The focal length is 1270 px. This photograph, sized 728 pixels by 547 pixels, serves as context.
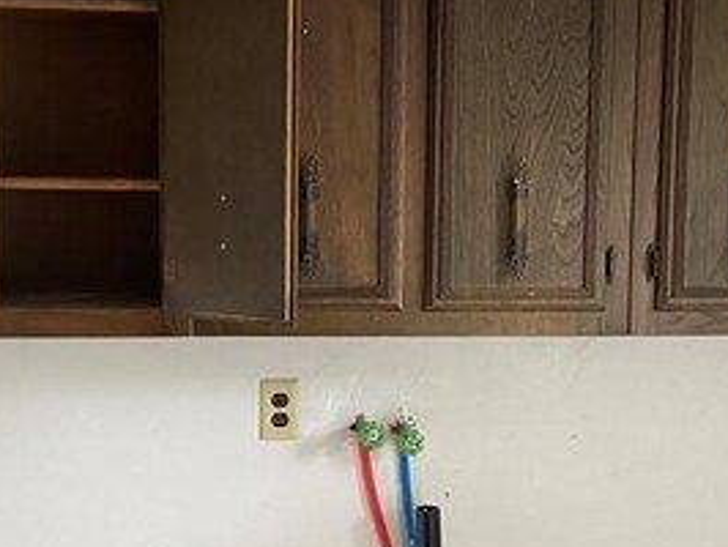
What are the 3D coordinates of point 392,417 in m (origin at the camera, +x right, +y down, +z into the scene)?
(0.05, 0.26, 2.28)

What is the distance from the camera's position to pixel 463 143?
1.98 metres

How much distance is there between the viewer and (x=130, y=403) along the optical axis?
223cm

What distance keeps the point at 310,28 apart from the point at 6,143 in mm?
587

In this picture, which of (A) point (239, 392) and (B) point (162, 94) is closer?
(B) point (162, 94)

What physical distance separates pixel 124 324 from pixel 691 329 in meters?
0.91

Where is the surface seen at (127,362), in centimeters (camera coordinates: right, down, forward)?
(-42, 16, 222)

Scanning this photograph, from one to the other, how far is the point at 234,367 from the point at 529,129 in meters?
0.67

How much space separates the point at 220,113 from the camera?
1.81m

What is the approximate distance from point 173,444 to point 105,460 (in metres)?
0.12

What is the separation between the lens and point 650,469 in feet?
7.71

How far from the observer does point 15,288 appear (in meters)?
2.17

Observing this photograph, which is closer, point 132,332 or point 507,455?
point 132,332

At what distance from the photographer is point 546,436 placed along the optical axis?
7.61 ft

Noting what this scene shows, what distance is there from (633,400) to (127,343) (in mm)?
924

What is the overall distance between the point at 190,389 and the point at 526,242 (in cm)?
66

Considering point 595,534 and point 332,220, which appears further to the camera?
point 595,534

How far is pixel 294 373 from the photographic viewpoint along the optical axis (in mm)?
2254

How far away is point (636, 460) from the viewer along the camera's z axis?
2346 millimetres

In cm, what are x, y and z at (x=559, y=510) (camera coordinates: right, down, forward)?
(36, 44, 233)

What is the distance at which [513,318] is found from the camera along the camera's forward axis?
2.01 meters
